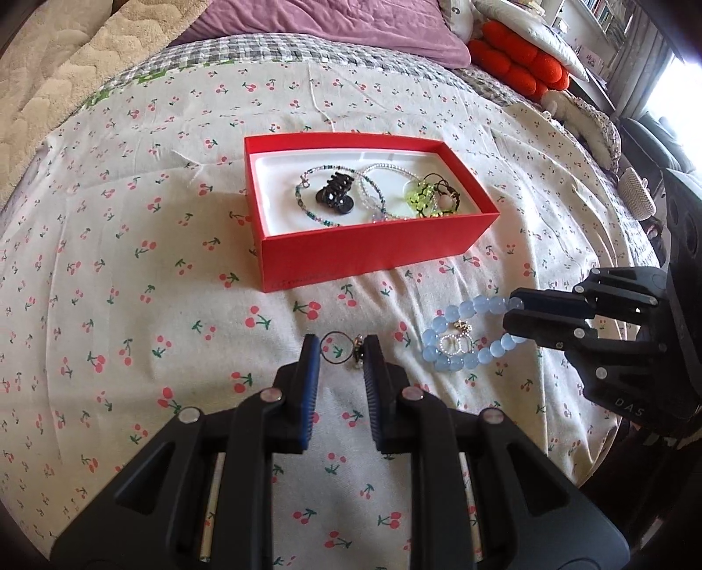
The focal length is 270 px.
**Question:** Along the viewing direction, how far away is the cherry-print sheet at pixel (x=131, y=262) (meters)?
**Answer:** 0.149 metres

**Question:** Out of the spot at pixel (x=530, y=145) and the red box at pixel (x=377, y=254), which one is the farther away?
**Answer:** the spot at pixel (x=530, y=145)

**Question:** depth from camera for the spot at pixel (x=209, y=431)
I need it in meters.
**Answer:** 0.063 metres

**Question:** How far is the spot at pixel (x=353, y=477) from me, looking through this camera (meters)?
**Answer:** 0.121 metres

**Question:** From the camera's point of view, how much farther is the spot at pixel (x=463, y=103) than the spot at pixel (x=168, y=371) (meters)?
**Answer:** 0.250 metres

**Question:** Report the depth value at the spot at pixel (x=345, y=418). I need it in meters.
**Answer:** 0.141 metres

